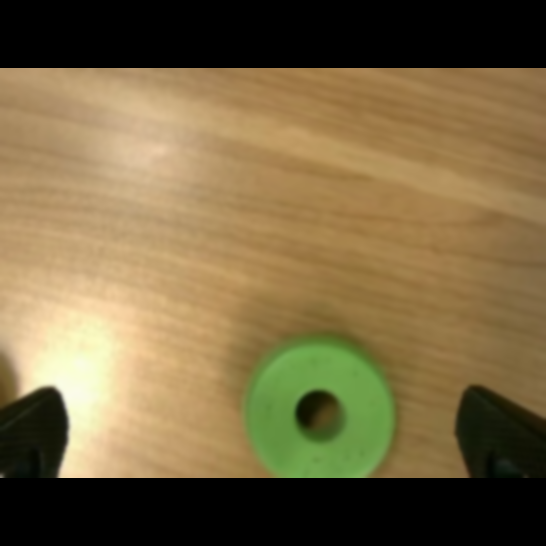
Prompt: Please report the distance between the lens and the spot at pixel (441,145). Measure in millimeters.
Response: 166 millimeters

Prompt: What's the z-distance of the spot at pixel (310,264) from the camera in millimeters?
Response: 162 millimeters

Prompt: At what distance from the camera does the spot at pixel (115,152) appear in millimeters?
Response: 168 millimeters

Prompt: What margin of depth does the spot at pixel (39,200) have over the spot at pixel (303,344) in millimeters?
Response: 25 millimeters

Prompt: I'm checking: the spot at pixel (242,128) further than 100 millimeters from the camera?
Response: yep

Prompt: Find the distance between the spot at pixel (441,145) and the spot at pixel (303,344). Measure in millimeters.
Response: 99 millimeters

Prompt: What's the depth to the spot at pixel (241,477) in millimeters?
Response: 154 millimeters

